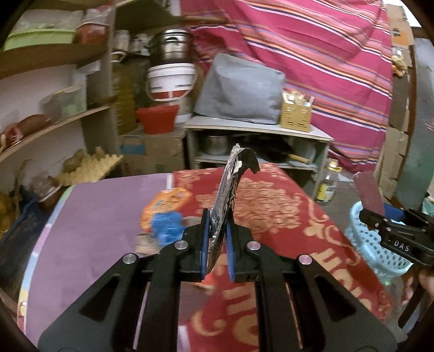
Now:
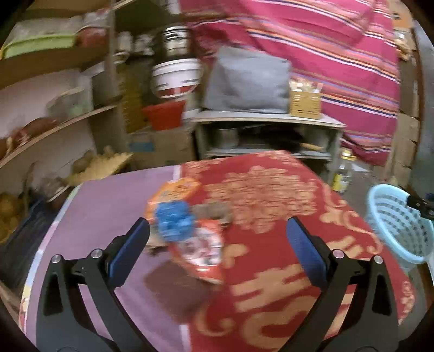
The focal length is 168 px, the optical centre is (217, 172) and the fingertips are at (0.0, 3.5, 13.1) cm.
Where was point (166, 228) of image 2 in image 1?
[165, 241]
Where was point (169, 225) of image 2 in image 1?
[168, 238]
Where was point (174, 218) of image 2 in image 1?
[172, 232]
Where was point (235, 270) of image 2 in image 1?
[225, 277]
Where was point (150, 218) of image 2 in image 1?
[144, 226]
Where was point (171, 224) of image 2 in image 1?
[170, 237]
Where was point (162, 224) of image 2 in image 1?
[162, 236]
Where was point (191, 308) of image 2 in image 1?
[188, 310]
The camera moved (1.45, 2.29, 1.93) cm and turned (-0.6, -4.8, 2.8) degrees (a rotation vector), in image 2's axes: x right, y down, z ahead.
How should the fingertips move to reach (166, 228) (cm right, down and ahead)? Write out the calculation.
Match in image 1: (165, 241)
Lens distortion: small
With the camera's turn undone = (165, 241) rotated by (0.6, 4.8, -2.8) degrees = (184, 240)
Disparity in x = 184 - 166 = 18 px
Pixels from centre = 184 - 217 = -33 px
Depth = (focal length * move right - pixels from centre * move ahead) / disparity = (168 * 1.45 - (-33) * 1.93) / 18 = (243.6 - (-63.69)) / 18 = 307.29 / 18 = 17.1 cm
Right of the camera ~ -5.5 cm
Down from the camera ~ 6.2 cm
From the fingertips = (right, down, depth) - fingertips = (-5.5, 6.2, 17.1) - (0.0, 3.5, 13.1) = (-5.5, 2.7, 4.0) cm
If I closed now, would that point be between the fingertips? no
